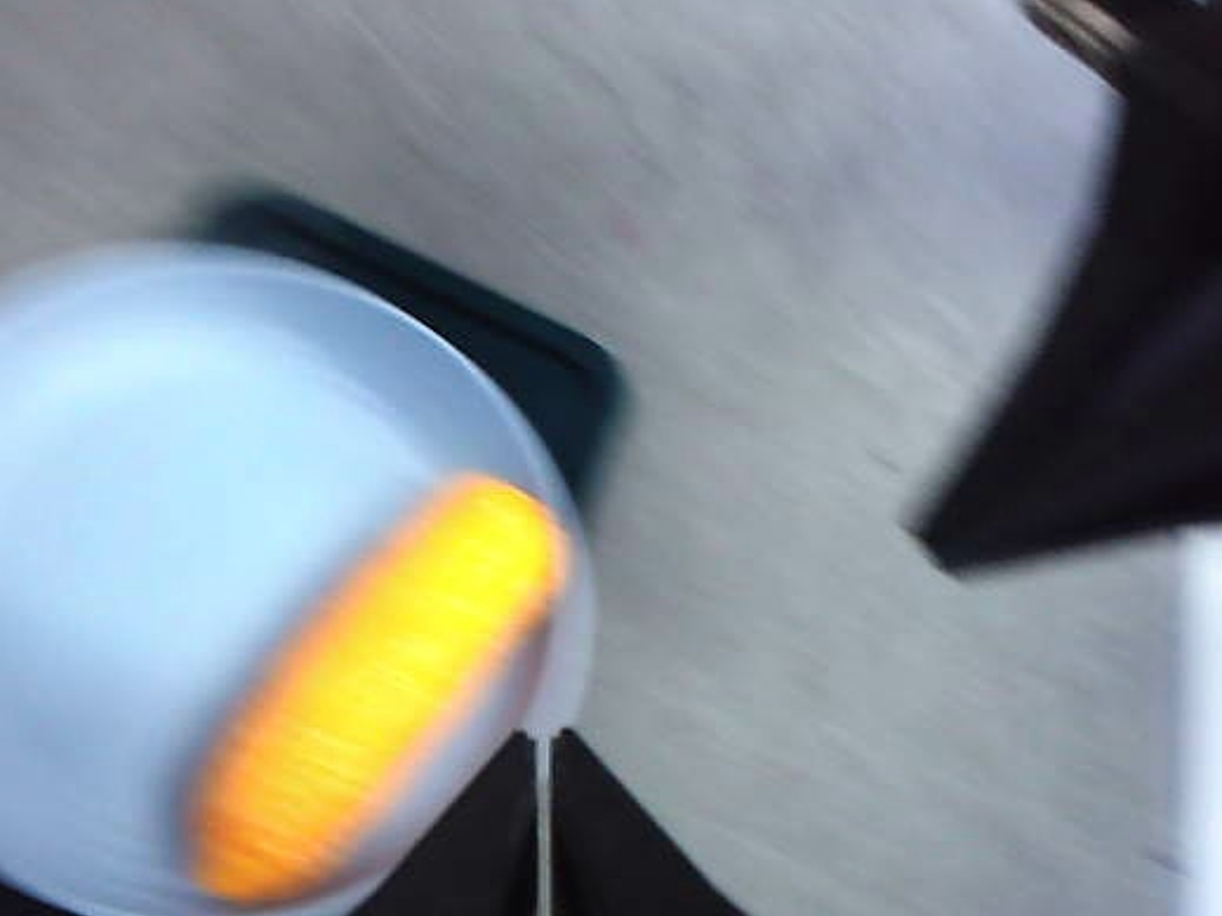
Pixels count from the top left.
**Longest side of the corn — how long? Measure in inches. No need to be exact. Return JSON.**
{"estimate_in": 6}

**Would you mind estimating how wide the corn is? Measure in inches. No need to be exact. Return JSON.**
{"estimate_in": 2}

